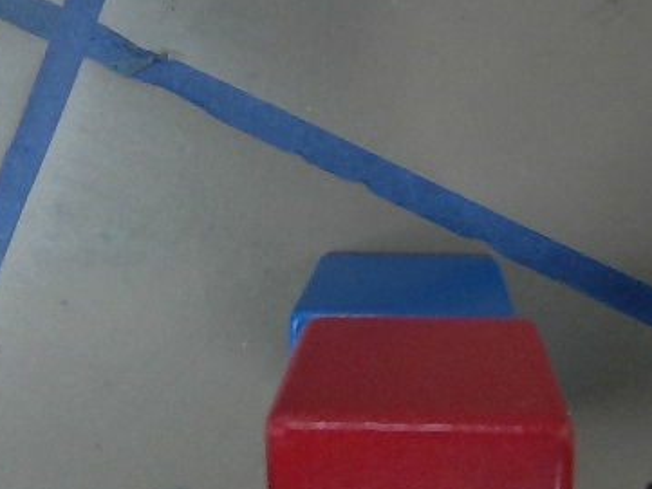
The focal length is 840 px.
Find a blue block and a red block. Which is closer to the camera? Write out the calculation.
Blue block: pixel (354, 284), depth: about 19.9 cm
Red block: pixel (423, 439), depth: about 13.1 cm
Depths: 13.1 < 19.9
Closer to the camera: red block
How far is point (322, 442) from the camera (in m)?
0.131
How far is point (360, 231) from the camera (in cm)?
22.6
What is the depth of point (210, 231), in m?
0.230
